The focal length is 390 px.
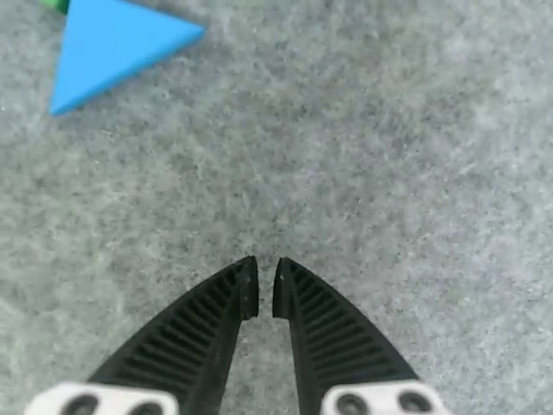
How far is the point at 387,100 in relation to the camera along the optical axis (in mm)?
122

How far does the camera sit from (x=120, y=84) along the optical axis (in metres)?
0.114

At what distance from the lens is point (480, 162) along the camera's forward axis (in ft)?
0.418

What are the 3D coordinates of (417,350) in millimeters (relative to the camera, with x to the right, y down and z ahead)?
(45, 49, 134)

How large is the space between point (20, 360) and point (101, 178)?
0.063m

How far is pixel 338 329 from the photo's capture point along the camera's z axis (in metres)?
0.095

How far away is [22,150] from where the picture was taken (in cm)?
11.4

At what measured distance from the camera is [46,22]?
110 millimetres

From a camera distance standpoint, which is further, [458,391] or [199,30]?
[458,391]

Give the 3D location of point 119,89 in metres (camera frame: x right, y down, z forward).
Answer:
(-0.048, -0.035, 0.114)

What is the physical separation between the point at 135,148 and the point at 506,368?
0.146 m

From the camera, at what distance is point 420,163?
125mm

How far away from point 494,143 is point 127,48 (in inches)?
4.51

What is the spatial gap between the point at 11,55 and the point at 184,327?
0.092 metres

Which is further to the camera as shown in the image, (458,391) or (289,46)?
(458,391)

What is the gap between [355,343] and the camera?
91mm

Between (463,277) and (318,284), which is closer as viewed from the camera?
(318,284)

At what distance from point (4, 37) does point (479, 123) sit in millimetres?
144

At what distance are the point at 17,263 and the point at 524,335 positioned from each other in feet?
0.551

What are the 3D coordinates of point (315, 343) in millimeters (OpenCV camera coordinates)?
(7, 32, 91)

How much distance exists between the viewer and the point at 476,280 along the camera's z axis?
13.2 centimetres
